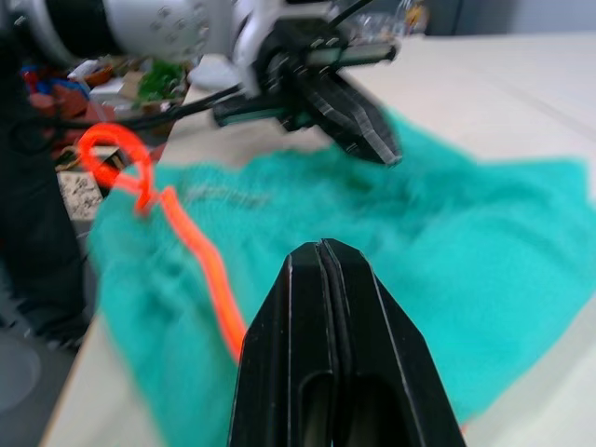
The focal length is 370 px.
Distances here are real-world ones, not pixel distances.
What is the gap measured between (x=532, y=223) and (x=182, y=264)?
15.5cm

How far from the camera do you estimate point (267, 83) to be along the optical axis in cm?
21.4

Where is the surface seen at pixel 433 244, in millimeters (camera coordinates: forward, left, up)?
(161, -59, -10)

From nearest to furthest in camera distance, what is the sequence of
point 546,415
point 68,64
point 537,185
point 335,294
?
1. point 335,294
2. point 546,415
3. point 537,185
4. point 68,64

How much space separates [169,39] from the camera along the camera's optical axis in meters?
0.252

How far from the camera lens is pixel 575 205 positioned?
0.579ft

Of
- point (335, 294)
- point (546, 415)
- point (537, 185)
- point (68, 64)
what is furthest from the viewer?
point (68, 64)

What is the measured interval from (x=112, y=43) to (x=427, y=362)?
0.289 metres

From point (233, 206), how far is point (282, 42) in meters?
0.092

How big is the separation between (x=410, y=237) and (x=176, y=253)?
0.348 feet

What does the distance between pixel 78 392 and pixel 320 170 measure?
161 millimetres

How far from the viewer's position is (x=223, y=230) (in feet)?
0.561

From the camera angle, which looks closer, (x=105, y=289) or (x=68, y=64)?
(x=105, y=289)

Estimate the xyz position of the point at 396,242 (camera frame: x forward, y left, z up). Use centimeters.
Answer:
(16.7, -4.4, -0.9)

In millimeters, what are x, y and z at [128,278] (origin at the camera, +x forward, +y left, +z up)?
(149, 71, -23)

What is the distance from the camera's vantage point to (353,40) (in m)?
0.200

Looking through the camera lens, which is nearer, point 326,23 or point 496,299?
point 496,299

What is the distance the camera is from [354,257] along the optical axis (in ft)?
0.262

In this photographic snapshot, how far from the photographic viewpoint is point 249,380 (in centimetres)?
5.8

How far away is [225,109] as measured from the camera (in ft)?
0.635

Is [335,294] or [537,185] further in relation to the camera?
[537,185]

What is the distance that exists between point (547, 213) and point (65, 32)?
0.314 m

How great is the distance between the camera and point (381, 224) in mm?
184
